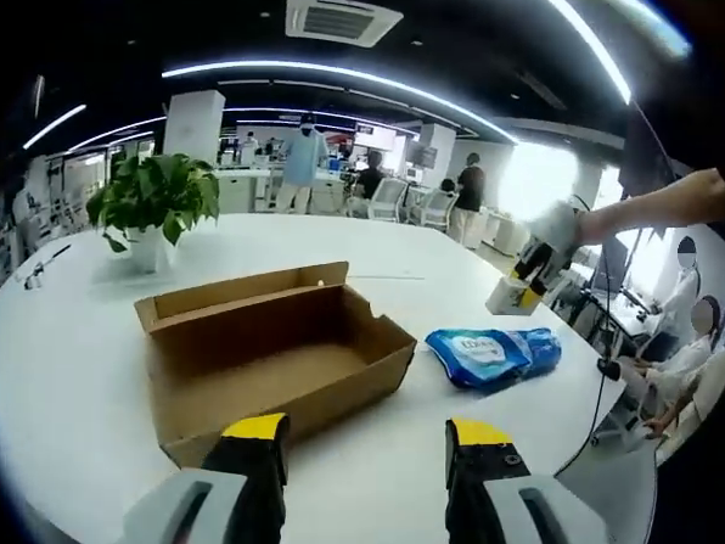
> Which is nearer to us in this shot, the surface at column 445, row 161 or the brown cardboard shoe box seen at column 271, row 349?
the brown cardboard shoe box seen at column 271, row 349
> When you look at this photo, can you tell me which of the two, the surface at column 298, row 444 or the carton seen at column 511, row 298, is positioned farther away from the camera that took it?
the carton seen at column 511, row 298
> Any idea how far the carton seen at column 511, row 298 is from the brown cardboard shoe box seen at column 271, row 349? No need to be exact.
39 cm
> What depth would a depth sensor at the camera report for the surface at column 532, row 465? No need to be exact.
21 cm
